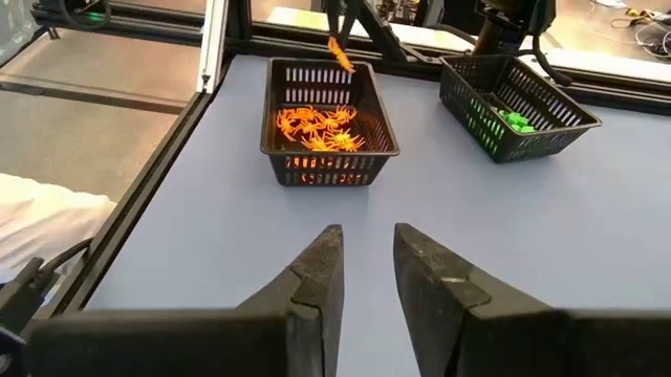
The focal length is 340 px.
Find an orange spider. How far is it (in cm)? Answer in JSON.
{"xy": [348, 142], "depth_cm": 34.9}
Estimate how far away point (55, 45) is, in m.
1.852
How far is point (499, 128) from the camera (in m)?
0.343
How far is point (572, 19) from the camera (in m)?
2.954
